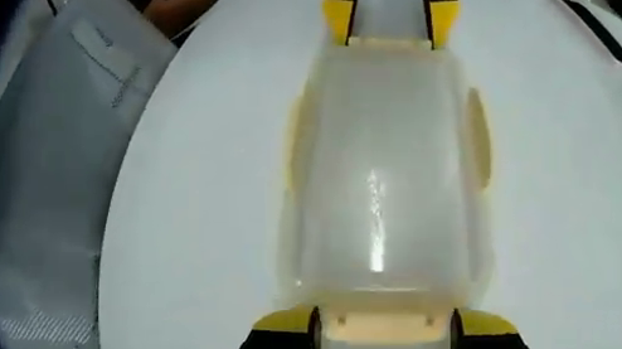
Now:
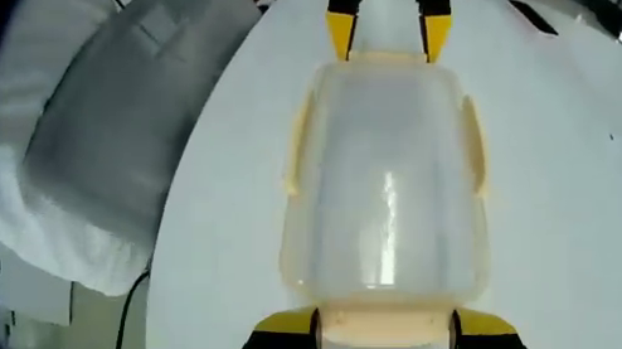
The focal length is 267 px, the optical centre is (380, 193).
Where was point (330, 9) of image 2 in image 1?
moved
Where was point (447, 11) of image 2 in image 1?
moved
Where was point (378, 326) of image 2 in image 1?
moved
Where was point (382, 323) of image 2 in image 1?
moved
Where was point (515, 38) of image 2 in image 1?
[594, 82]
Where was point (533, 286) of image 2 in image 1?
out of view
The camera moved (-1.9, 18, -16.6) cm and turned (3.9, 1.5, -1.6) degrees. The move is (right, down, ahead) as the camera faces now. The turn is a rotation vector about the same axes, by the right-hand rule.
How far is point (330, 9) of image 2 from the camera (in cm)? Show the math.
Match in image 1: it moved, so can't triangulate
Estimated depth ≈ 15.5 cm
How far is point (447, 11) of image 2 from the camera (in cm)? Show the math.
Match in image 1: it moved, so can't triangulate
Estimated depth ≈ 15.5 cm
